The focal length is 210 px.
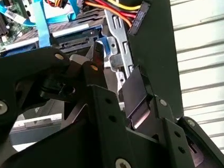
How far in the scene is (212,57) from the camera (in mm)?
360

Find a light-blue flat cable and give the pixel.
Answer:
[46, 3]

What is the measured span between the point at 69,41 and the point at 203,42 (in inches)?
9.66

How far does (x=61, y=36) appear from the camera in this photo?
19.6 cm

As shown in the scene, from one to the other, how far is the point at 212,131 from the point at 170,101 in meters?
0.293

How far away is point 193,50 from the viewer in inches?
13.98

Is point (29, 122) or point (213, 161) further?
point (29, 122)

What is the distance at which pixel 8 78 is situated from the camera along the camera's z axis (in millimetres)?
77

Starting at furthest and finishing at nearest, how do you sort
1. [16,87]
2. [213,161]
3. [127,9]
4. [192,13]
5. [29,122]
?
[192,13]
[29,122]
[127,9]
[213,161]
[16,87]

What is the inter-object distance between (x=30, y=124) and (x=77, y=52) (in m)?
0.095

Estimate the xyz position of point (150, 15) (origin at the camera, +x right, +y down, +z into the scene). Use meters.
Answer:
(0.029, -0.052, 0.159)

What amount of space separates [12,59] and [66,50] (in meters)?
0.111

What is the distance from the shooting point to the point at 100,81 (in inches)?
4.44

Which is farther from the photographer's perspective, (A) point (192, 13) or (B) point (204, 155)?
(A) point (192, 13)

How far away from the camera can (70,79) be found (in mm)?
104

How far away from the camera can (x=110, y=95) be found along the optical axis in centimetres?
9.7

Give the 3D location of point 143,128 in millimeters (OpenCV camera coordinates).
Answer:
(17, 24, 116)

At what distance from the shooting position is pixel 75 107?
0.346 ft
